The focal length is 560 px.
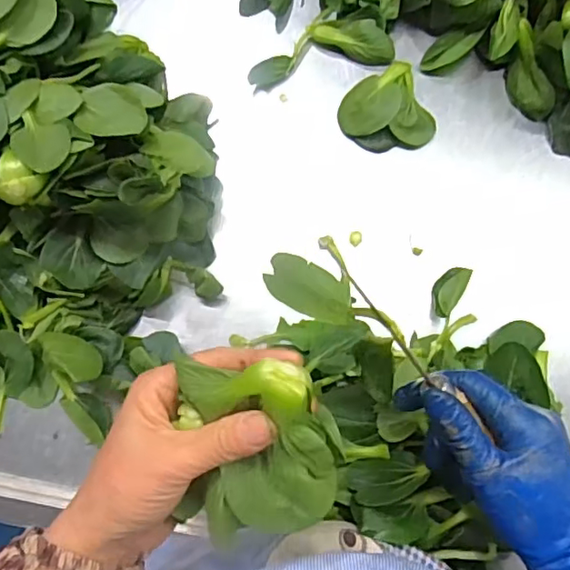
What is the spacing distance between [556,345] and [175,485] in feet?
1.01

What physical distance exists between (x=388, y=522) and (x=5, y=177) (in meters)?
0.32

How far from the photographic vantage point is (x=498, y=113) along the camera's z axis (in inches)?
18.09

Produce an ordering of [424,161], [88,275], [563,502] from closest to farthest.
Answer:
[563,502] < [88,275] < [424,161]

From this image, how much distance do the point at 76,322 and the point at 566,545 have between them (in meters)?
0.34

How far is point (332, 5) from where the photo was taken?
0.45m

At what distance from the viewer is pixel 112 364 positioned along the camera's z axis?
41.9 centimetres

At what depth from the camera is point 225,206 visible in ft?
1.54

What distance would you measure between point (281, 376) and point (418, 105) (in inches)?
11.75

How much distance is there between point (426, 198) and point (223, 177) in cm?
16.8

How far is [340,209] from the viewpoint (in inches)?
17.96

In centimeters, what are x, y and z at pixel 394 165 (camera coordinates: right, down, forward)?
(8.8, -9.7, 45.7)

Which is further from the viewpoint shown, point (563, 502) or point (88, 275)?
point (88, 275)

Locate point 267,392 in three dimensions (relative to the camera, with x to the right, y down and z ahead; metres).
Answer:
(-0.008, 0.047, 0.248)

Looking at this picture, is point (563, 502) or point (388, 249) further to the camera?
point (388, 249)

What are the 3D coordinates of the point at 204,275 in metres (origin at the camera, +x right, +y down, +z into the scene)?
(-0.059, -0.007, 0.414)

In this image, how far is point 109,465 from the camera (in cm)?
26.2

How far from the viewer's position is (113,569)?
269mm

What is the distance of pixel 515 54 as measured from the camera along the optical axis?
1.476ft

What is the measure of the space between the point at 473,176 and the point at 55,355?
1.118ft

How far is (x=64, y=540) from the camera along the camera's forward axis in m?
0.26

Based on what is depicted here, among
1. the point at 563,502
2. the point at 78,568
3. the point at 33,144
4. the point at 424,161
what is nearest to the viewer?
the point at 78,568

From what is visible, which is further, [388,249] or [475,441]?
[388,249]
